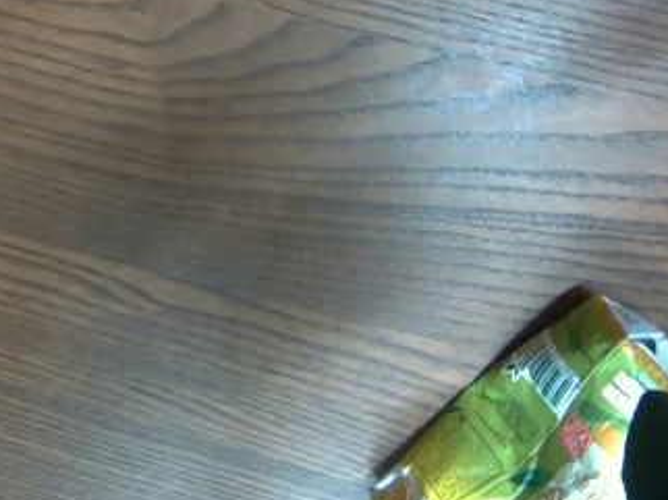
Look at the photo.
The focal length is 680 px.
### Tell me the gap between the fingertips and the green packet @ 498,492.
20.3 centimetres, roughly.

